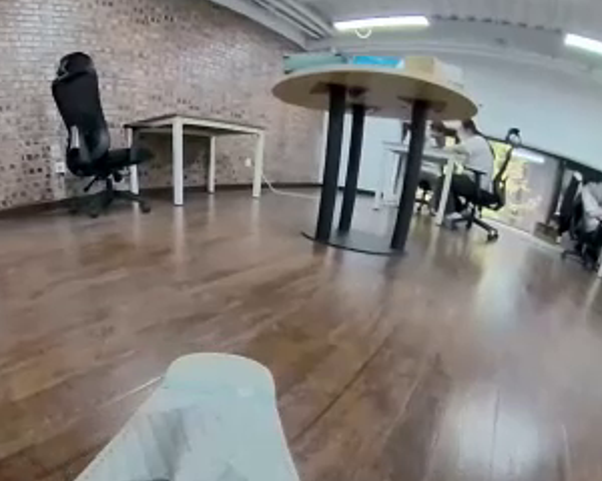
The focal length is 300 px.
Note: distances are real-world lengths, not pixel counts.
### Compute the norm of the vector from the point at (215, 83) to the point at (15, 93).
roughly 2.36m

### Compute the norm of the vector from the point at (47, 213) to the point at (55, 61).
roughly 1.38m

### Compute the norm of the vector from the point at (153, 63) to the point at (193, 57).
roughly 0.59m

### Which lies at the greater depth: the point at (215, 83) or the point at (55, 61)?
the point at (215, 83)

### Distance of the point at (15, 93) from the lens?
roughly 1.74m

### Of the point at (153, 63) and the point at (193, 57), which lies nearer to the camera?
the point at (153, 63)

